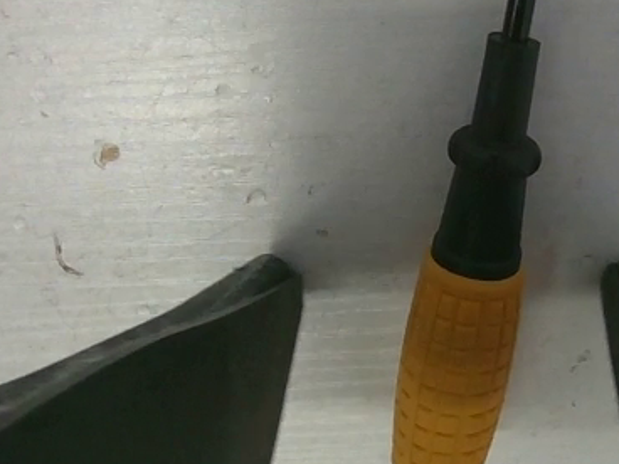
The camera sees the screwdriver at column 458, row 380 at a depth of 13.6 cm.
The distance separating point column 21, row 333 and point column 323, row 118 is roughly 8.9 cm.
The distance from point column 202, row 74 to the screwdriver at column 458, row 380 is 7.3 cm.
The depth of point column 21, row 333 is 17.8 cm.
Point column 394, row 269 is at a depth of 15.1 cm.
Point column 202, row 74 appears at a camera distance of 13.5 cm.
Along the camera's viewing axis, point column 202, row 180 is 14.8 cm out.
